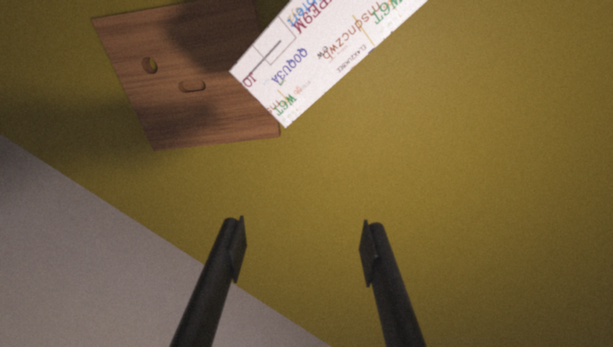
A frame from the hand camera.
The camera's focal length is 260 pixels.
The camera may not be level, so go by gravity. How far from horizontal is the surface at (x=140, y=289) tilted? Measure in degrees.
roughly 90 deg

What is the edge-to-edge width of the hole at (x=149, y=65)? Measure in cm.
roughly 2 centimeters

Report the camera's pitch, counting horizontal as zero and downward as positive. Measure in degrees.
roughly 60 deg

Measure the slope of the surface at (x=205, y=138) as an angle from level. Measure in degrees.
roughly 0 deg

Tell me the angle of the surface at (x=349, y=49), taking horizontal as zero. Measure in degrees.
roughly 0 deg

